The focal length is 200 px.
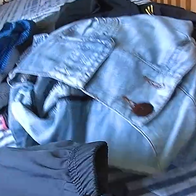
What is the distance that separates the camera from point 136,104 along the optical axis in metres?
0.217

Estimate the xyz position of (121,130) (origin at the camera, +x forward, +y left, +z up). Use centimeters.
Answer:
(21.5, -2.6, -3.5)

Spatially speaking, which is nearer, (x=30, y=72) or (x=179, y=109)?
(x=179, y=109)

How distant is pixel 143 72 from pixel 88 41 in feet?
0.312

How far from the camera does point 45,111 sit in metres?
0.262

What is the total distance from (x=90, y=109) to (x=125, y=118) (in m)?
0.049

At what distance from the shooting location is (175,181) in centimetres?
21.9

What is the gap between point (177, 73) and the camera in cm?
22.4

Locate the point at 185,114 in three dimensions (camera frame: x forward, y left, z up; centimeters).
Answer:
(20.3, -9.5, -1.4)

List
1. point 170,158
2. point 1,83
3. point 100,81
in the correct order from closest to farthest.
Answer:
point 170,158 < point 100,81 < point 1,83

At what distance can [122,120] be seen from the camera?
0.706 ft

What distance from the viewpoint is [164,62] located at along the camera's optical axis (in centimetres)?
23.8

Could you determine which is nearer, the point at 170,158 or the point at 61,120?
the point at 170,158

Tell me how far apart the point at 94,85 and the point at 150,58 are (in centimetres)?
8.1

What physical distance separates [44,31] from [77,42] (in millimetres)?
218

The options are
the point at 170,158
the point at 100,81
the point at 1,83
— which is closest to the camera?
the point at 170,158

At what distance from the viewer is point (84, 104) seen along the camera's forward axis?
248mm

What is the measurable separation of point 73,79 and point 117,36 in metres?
0.093

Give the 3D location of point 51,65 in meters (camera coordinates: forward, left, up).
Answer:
(0.266, 0.062, 0.046)

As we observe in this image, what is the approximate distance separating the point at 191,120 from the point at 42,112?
188mm

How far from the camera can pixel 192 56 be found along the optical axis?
0.226 meters

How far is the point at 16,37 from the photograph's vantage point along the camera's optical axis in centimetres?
44.0

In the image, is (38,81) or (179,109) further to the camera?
(38,81)
